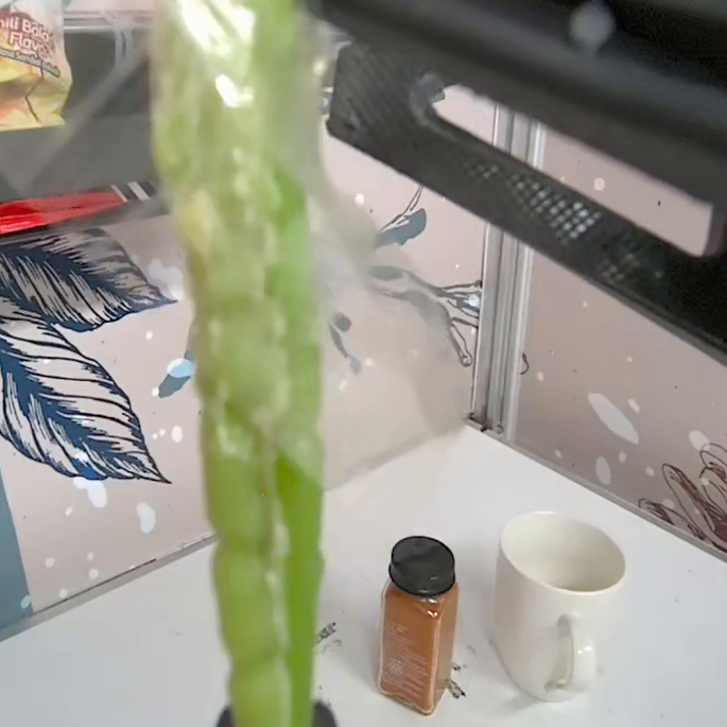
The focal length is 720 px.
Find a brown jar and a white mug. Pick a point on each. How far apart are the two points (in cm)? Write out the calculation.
Brown jar: pixel (419, 600), depth ≈ 46.3 cm
White mug: pixel (533, 583), depth ≈ 46.1 cm
Gap across the image ≈ 7.3 cm
Depth gap = 46.3 - 46.1 = 0.2 cm
Straight-line distance = √(gap across the image² + depth gap²) = √(7.3² + 0.2²) = 7.3 cm
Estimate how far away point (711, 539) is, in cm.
71.8
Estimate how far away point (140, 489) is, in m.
0.657
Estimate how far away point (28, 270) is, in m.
0.552
